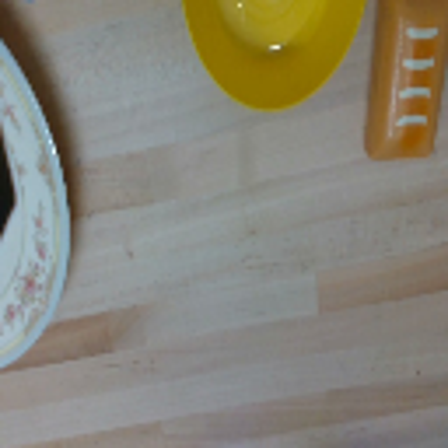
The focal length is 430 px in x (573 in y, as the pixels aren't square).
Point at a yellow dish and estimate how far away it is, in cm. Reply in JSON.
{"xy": [267, 54], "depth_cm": 31.8}
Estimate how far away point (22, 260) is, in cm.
36.5
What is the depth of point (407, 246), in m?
0.382
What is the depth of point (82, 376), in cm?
41.8
